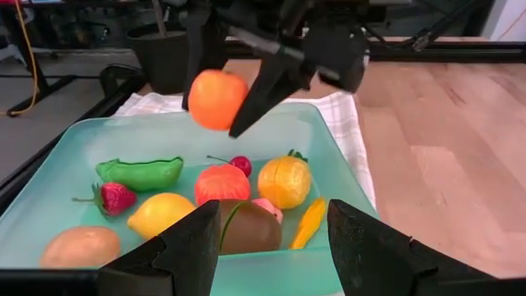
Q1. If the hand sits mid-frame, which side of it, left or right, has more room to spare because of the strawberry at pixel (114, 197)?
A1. Right.

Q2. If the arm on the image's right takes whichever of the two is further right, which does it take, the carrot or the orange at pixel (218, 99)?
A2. The carrot.

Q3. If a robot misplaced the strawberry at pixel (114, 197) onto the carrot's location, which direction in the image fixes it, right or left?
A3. Left.

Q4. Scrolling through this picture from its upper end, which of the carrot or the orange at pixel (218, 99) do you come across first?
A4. The orange.

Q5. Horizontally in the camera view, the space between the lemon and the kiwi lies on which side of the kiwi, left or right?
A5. Left.

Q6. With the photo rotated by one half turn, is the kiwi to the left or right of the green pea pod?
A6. Left.

